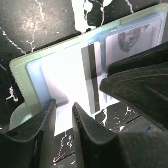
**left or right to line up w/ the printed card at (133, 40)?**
right

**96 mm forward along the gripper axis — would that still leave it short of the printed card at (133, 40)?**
Nope

